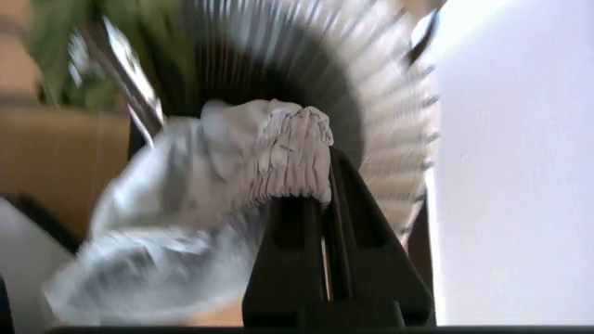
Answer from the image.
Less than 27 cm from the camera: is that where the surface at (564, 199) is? nope
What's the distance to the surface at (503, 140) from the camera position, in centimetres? Its depth is about 65.3 cm.
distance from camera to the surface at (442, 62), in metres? I'd estimate 0.796 m.
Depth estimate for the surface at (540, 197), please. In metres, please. Estimated at 0.584 m.
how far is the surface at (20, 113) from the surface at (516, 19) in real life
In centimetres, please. Best guess: 100.2 cm.
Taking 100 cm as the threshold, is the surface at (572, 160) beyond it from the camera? nope
